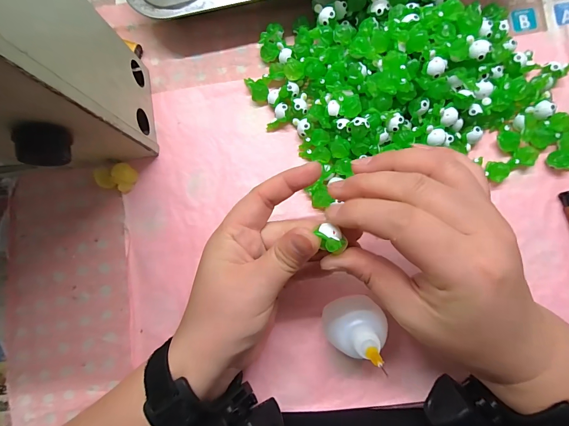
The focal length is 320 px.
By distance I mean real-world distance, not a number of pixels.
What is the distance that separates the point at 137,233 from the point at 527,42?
0.38 m

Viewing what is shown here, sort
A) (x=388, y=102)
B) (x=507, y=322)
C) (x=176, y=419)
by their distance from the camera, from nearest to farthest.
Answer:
(x=507, y=322) → (x=176, y=419) → (x=388, y=102)

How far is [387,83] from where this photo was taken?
0.23 meters

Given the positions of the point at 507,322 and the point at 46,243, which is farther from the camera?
the point at 46,243

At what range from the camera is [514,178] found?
0.864ft

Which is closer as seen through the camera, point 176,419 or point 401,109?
point 176,419

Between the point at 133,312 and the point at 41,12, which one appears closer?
the point at 41,12

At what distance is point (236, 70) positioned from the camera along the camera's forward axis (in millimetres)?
287

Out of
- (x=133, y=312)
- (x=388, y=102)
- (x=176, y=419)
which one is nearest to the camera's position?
(x=176, y=419)

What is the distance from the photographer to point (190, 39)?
29.1cm

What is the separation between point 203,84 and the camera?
28.8cm

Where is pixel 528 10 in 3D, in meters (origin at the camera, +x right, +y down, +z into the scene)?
(0.211, -0.175, 0.273)

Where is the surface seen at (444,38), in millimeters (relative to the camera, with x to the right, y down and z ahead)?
(119, -130, 235)

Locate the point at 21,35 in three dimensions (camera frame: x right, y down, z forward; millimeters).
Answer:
(-124, -84, 149)

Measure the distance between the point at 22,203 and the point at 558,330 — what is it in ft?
1.38

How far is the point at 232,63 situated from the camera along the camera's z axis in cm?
28.8

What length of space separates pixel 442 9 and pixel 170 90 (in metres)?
0.23

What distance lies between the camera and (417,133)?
0.827ft

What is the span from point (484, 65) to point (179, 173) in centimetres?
26.3

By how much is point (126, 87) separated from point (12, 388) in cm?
27.9

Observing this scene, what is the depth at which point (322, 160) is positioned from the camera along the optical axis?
0.867ft

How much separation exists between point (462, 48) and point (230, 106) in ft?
0.62

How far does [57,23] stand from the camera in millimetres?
176
